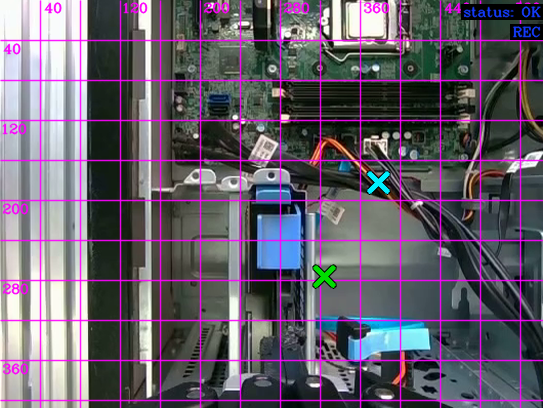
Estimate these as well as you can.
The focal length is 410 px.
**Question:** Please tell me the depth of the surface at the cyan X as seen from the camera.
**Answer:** 28 cm.

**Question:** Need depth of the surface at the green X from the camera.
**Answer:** 35 cm.

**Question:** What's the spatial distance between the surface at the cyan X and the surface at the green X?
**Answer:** 11 cm.

